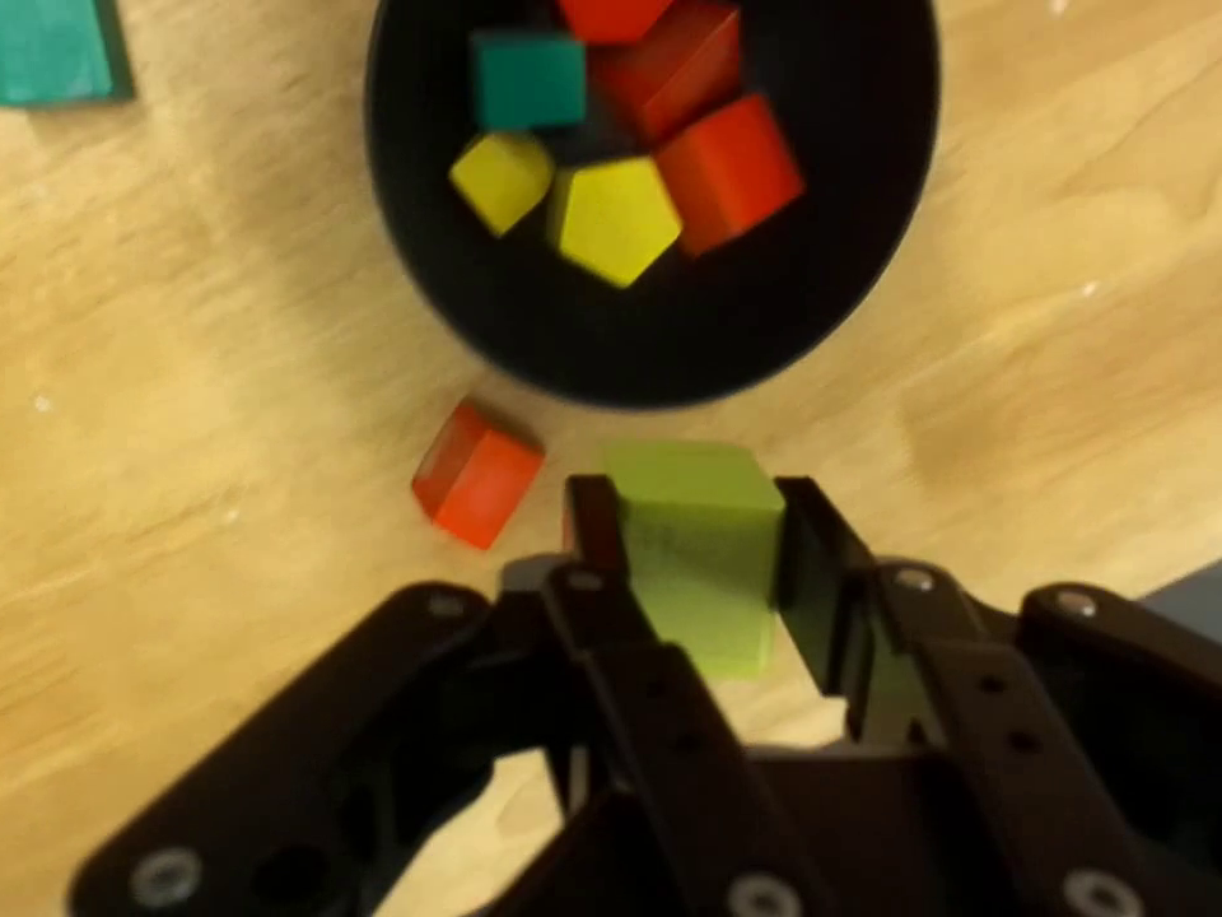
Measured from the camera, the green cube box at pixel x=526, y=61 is 28.6 cm away.
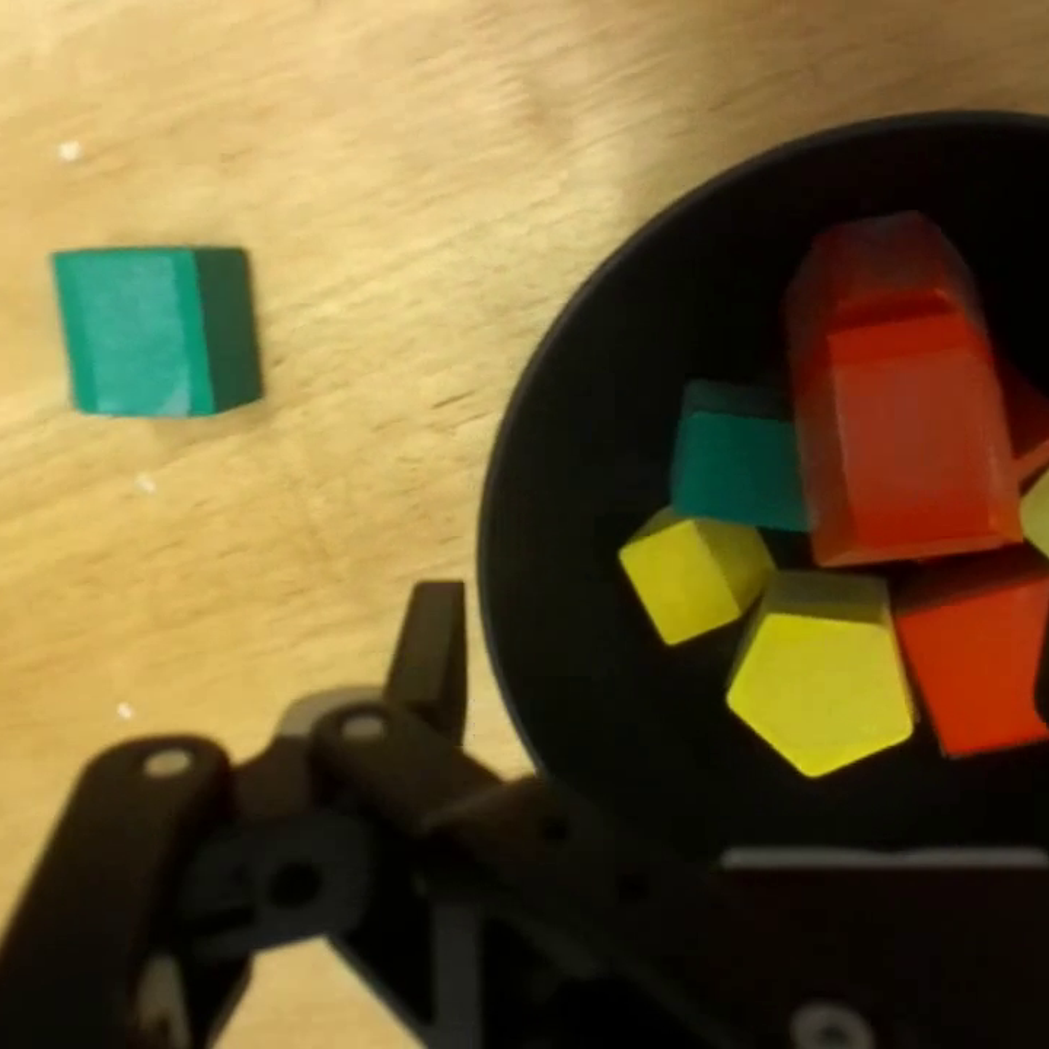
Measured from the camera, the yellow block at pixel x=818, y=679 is 22.8 cm away.
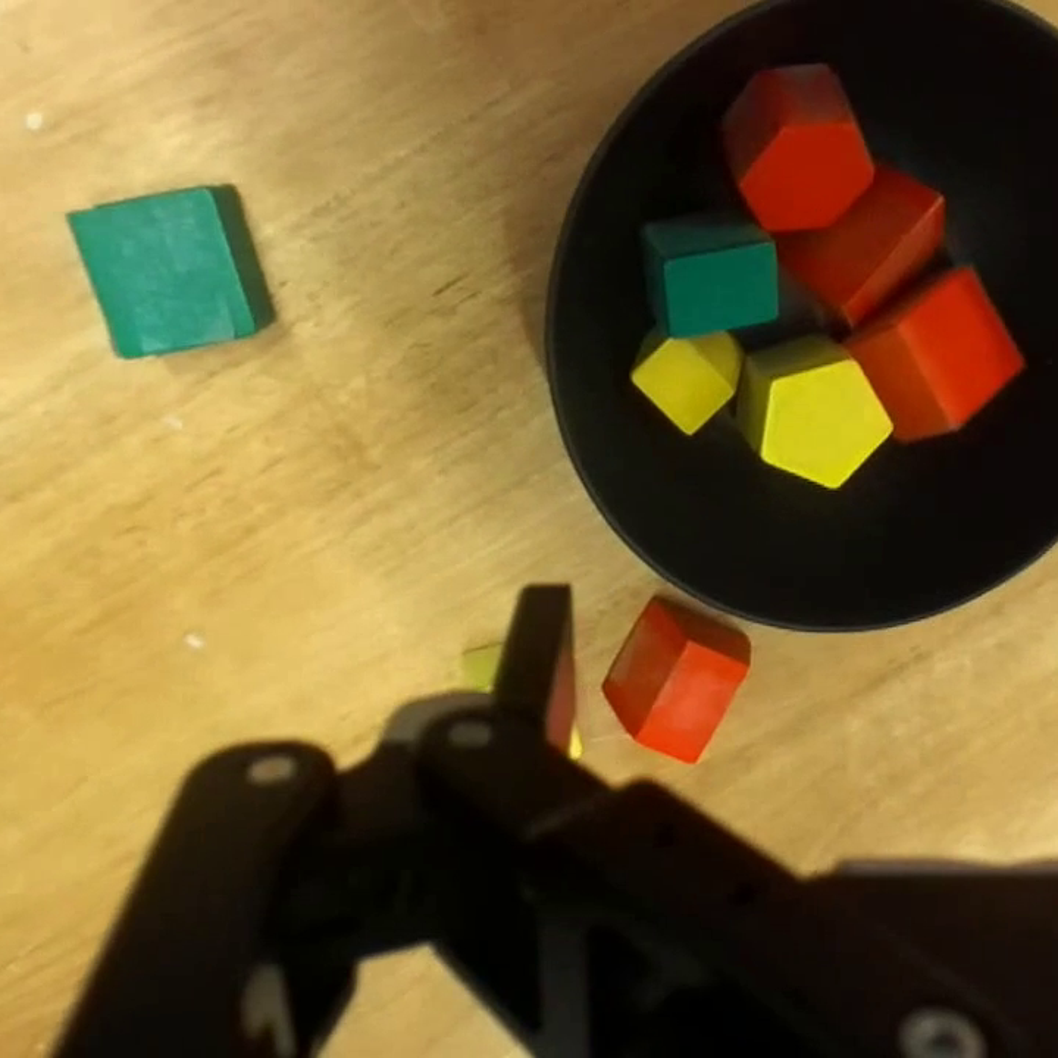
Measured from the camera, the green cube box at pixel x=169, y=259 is 28.5 cm away.
